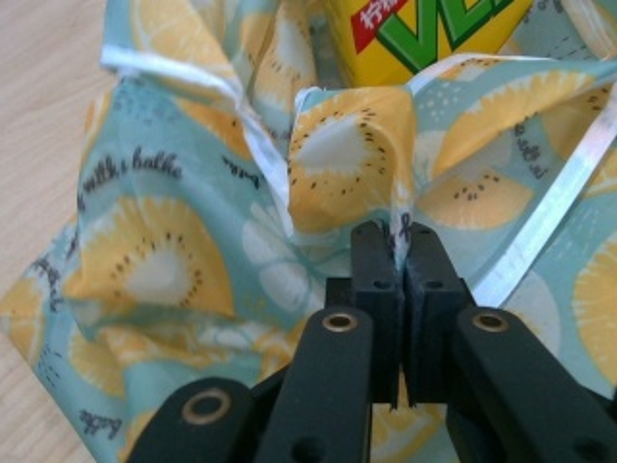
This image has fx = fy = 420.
How far is the spot at pixel (409, 83) from me, looking through this camera?
(1) 8.4 cm
(2) 13.0 cm
(3) 20.3 cm
(4) 31.6 cm
Answer: 2
Give me the depth of the spot at pixel (60, 147).
(1) 23.1 cm
(2) 15.5 cm
Answer: 1
Guess how far the spot at pixel (481, 425) is from the lens.
(1) 13.8 cm
(2) 9.4 cm
(3) 6.5 cm
Answer: 3
Report the depth value at the spot at pixel (488, 224).
(1) 8.9 cm
(2) 13.9 cm
Answer: 2
